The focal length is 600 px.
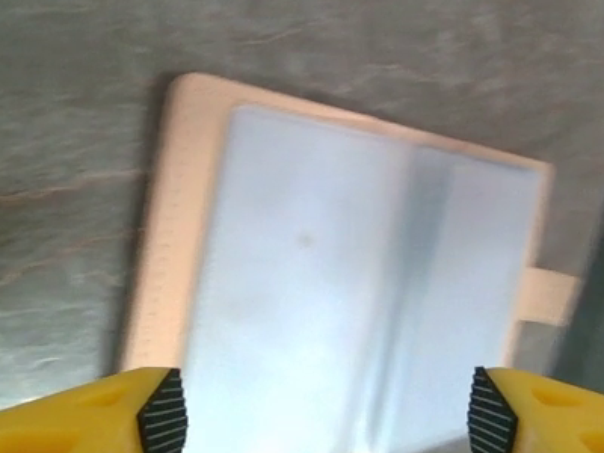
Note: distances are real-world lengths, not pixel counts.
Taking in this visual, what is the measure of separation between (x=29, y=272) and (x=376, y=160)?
0.288 feet

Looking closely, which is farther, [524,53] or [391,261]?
[524,53]

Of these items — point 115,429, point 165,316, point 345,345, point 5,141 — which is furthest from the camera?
point 345,345

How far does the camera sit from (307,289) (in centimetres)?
15.3

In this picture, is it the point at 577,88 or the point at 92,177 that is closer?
the point at 92,177

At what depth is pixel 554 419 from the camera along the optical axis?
0.073m

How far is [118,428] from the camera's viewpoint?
0.074 m

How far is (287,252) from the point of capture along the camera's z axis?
0.146 metres

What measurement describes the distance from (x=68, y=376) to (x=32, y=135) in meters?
0.050

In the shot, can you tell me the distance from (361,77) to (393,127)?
0.017m

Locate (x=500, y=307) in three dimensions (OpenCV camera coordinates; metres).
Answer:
(0.074, 0.030, 0.223)

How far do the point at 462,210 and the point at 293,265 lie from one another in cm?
7.1

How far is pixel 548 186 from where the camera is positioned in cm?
23.3

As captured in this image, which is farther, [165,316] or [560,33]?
[560,33]

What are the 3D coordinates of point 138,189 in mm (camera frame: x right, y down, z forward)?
(-34, -8, 125)

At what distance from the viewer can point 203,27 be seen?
12.5 centimetres

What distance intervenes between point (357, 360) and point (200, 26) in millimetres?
100

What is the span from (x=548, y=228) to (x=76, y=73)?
7.71 inches

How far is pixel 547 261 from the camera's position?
0.807 ft

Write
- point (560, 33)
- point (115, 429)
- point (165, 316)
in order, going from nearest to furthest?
point (115, 429), point (165, 316), point (560, 33)

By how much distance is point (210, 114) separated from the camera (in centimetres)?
12.7

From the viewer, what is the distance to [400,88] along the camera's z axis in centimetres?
16.7

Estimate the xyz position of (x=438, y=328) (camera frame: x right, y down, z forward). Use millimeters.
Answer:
(44, 33, 195)
